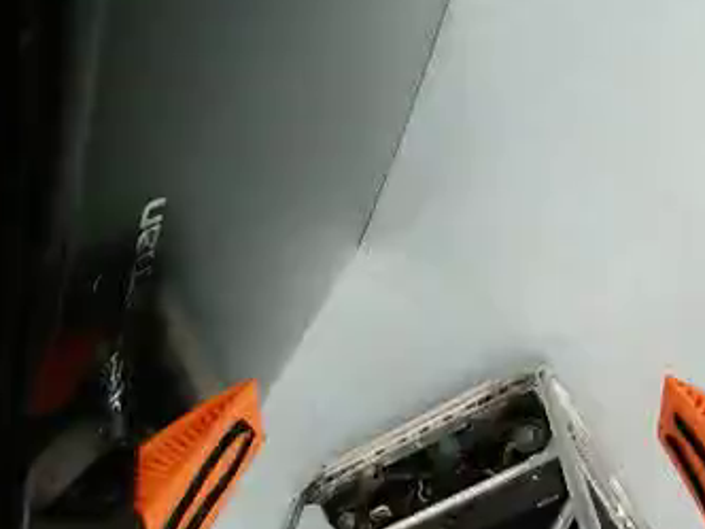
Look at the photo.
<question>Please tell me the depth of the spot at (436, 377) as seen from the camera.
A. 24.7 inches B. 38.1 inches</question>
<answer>B</answer>
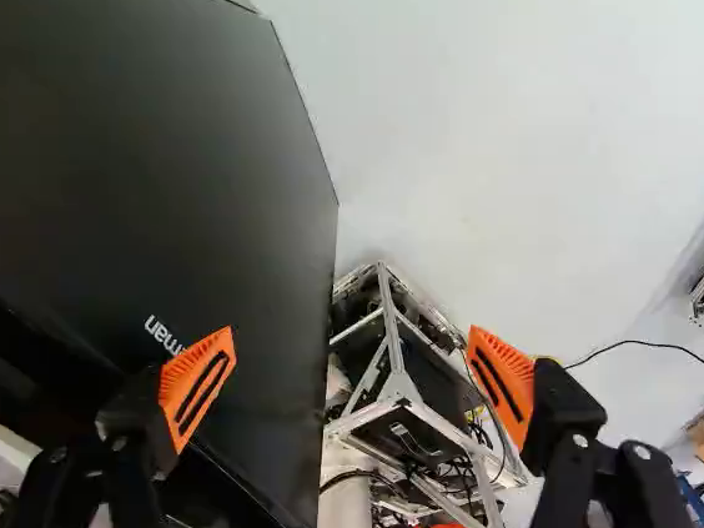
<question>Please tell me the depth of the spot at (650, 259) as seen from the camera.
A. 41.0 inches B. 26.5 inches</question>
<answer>A</answer>
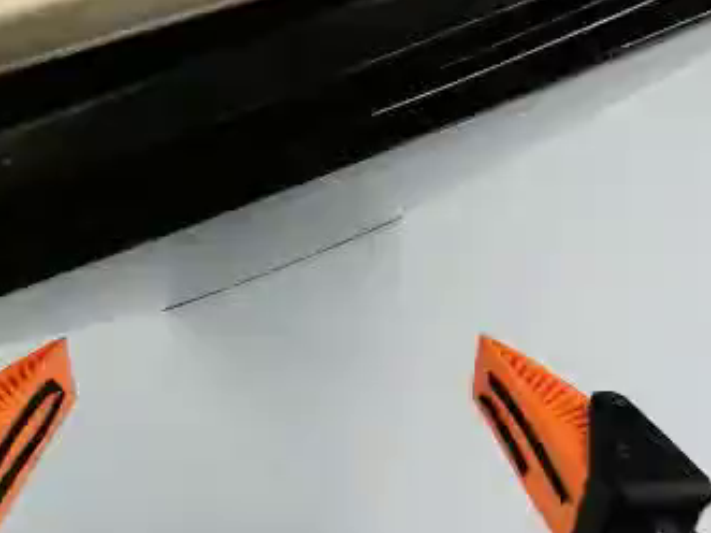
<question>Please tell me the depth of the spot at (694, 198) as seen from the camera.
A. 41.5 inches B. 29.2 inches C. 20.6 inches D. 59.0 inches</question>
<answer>A</answer>
